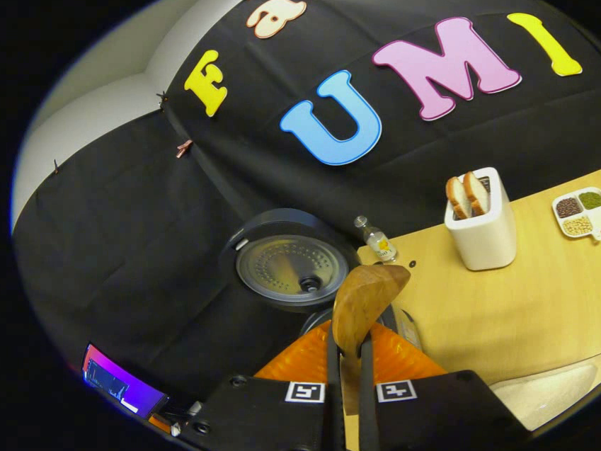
Under 33 in from the camera, point column 324, row 103? True or false?
Answer:
True.
Estimate how far from the lens point column 394, row 164 is. Measure in inches.
Answer:
25 in.
What depth would a depth sensor at the camera report for point column 208, row 294? Measure in inches.
Answer:
43 in.
which is deeper point column 316, row 336 or point column 465, row 314
Answer:
Point column 465, row 314.
